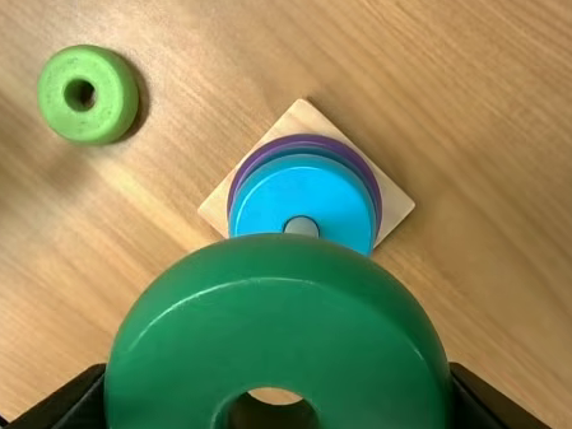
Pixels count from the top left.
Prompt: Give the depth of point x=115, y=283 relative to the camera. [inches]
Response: Approx. 11.8 inches.

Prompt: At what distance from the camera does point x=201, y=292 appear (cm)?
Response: Approx. 7.8 centimetres.

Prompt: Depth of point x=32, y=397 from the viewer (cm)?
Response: Approx. 31.9 centimetres.

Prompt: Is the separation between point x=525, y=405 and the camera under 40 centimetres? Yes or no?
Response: Yes.

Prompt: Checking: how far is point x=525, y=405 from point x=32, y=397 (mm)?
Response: Approx. 313 millimetres.

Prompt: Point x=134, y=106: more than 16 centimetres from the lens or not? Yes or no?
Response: Yes.

